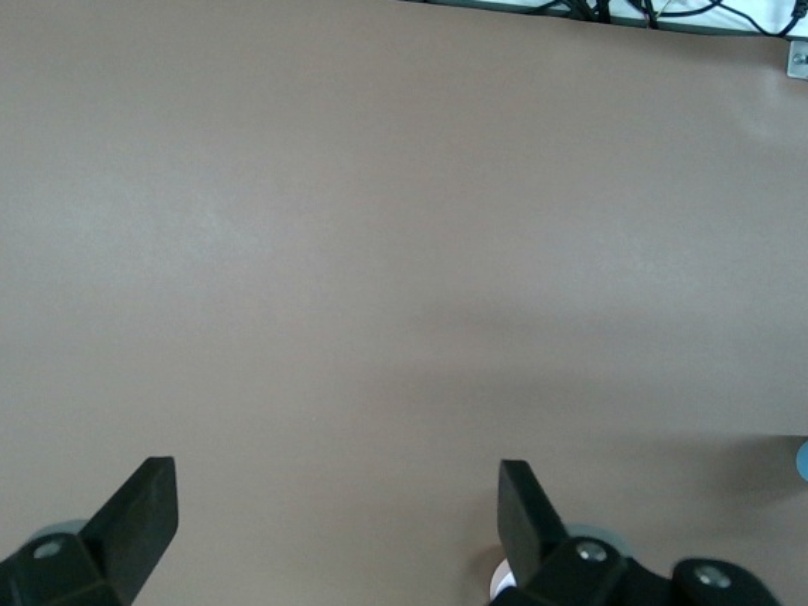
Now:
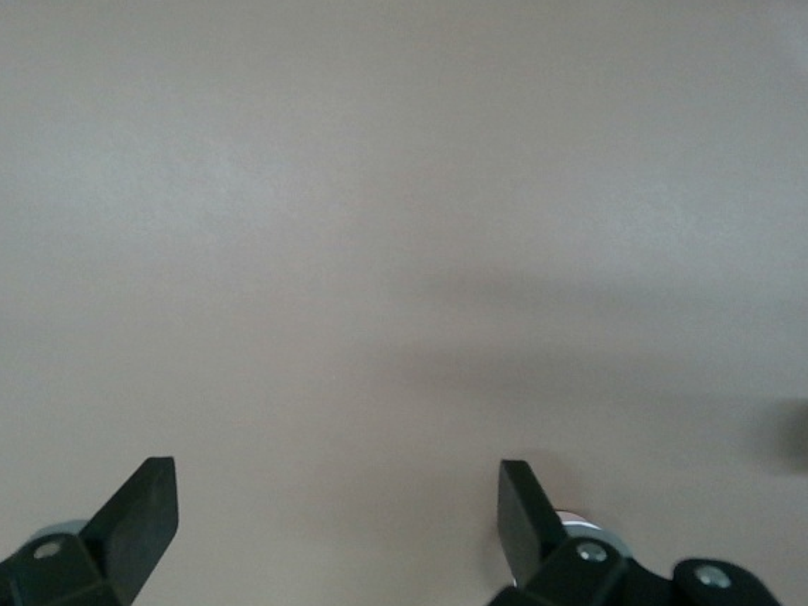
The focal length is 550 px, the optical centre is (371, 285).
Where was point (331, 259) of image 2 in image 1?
[311, 304]
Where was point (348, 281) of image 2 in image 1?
[327, 325]
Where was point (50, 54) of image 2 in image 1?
[46, 111]
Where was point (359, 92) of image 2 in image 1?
[338, 148]
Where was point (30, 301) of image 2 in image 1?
[18, 345]
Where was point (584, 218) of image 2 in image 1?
[549, 264]
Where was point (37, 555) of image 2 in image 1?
on the gripper
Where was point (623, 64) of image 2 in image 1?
[582, 123]
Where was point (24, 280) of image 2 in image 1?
[14, 325]
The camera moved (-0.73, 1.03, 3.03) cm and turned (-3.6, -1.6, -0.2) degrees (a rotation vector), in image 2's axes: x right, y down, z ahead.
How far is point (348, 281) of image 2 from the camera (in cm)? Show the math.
In image 1: (327, 325)
Lens distortion: small
With the camera's turn undone = (327, 325) rotated by (3.6, 1.6, 0.2) degrees = (342, 290)
Parallax in y = 290 - 281 = 9 px, too small to triangulate
Estimated depth ~ 58.5 cm
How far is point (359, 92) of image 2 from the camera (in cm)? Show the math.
In image 1: (338, 148)
Lens distortion: small
With the camera's turn undone = (338, 148) rotated by (3.6, 1.6, 0.2) degrees = (353, 111)
Parallax in y = 111 - 92 = 19 px
Pixels from centre = 111 - 285 = -174 px
Depth = (focal length * move down - pixels from centre * move ahead) / parallax = (550 * 1.03 - (-174) * 3.03) / 19 = (566.5 - (-527.22)) / 19 = 1093.72 / 19 = 57.6 cm
